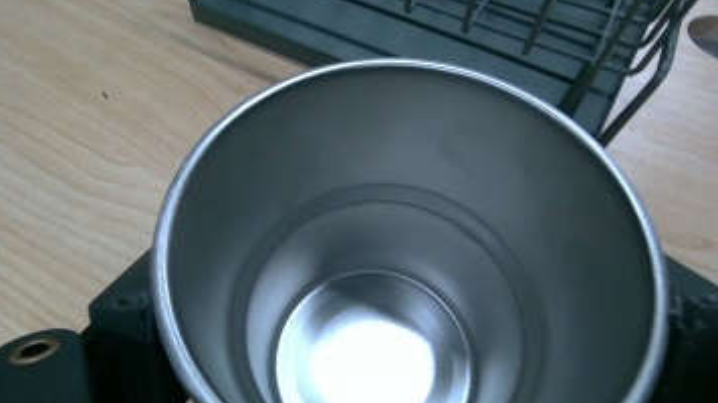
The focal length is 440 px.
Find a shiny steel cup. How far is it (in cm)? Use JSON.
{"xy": [410, 279], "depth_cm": 11.6}
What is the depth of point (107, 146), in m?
0.207
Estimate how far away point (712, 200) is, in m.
0.202
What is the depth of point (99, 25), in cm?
25.2
